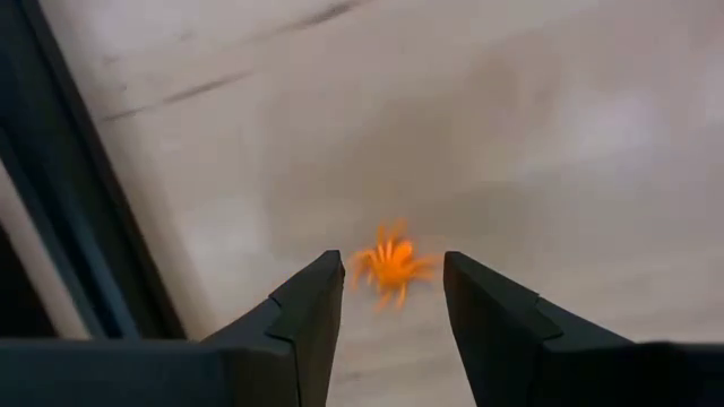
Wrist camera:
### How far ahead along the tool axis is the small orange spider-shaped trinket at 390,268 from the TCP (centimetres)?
About 2.1 centimetres.

